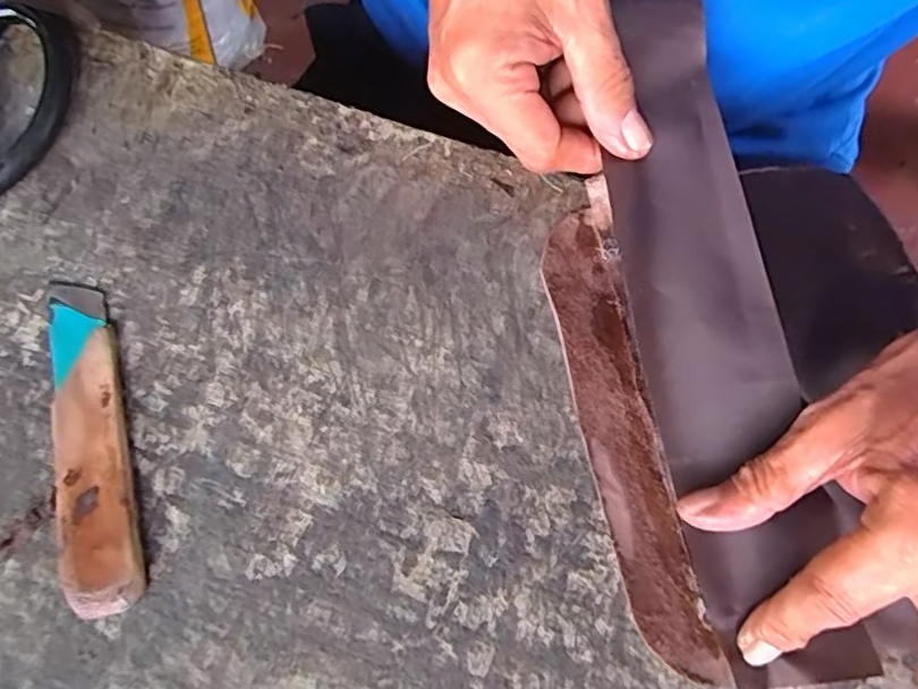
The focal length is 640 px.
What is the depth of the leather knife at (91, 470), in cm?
25.2
